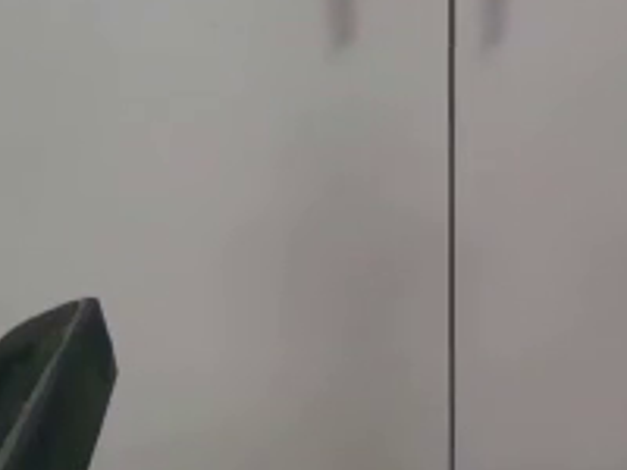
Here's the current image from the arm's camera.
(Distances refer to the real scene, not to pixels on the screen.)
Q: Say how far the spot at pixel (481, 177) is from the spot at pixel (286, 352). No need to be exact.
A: 19 centimetres
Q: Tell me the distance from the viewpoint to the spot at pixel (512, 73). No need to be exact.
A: 59 centimetres
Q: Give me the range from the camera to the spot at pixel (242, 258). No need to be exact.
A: 68 centimetres
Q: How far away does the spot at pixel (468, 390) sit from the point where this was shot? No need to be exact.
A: 73 centimetres
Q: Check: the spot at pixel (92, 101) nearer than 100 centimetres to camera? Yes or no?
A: Yes
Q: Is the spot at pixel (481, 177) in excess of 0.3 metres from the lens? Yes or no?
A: Yes
